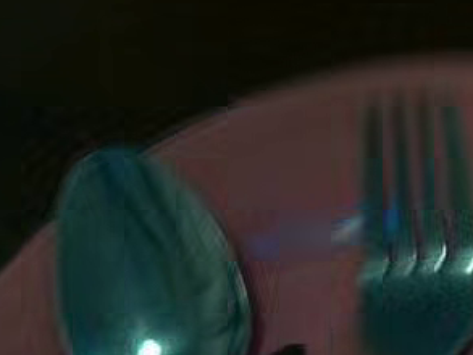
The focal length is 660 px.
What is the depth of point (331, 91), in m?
0.141
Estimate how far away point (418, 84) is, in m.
0.135
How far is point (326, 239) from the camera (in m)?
0.133
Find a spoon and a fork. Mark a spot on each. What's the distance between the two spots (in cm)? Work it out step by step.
Spoon: at (154, 299), depth ~ 12.2 cm
Fork: at (422, 271), depth ~ 12.2 cm
Difference in the image plane ~ 5.0 cm
Depth difference = 12.2 - 12.2 = 0.0 cm
Distance = sqrt(difference in the image plane**2 + depth difference**2) = sqrt(5.0**2 + 0.0**2) = 5.0 cm
